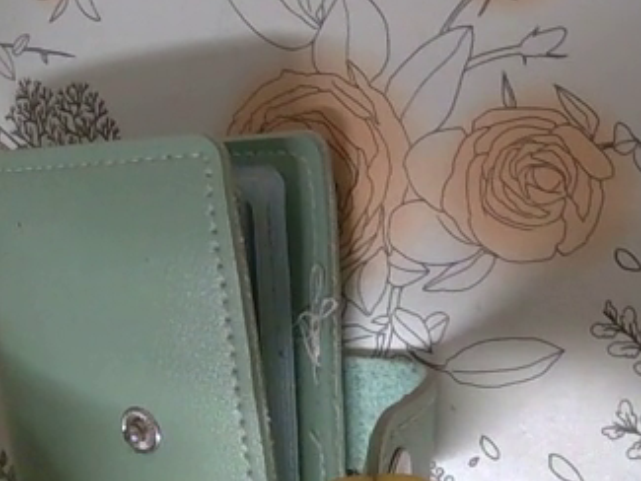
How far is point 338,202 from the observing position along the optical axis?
14.2 cm

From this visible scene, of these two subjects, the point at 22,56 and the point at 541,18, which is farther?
the point at 22,56

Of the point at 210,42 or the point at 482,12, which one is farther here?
the point at 210,42

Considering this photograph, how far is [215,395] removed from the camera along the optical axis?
0.420 ft

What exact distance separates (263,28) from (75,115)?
0.050 meters

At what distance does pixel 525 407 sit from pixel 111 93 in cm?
10.5

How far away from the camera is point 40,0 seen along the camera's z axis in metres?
0.172

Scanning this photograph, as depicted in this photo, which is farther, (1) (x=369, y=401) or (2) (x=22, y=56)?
(2) (x=22, y=56)

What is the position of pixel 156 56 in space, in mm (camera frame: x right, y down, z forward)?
(-33, -38, 158)

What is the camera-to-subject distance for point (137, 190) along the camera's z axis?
0.127 m

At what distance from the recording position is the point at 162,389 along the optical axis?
134 millimetres

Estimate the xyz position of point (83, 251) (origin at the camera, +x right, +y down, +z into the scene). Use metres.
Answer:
(-0.042, 0.002, 0.138)

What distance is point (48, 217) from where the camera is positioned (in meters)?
0.142

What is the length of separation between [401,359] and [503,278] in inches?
0.96

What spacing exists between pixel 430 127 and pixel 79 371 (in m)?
0.079

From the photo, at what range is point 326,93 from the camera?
14.1cm

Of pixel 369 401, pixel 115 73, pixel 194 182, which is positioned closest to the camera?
pixel 194 182

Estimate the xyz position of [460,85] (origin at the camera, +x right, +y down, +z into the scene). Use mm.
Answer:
(24, -26, 129)

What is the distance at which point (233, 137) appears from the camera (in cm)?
15.1

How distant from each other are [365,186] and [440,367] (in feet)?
0.115

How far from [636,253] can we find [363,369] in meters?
0.052

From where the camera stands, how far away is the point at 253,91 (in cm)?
14.8

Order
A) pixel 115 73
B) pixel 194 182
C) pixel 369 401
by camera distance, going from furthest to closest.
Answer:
pixel 115 73
pixel 369 401
pixel 194 182
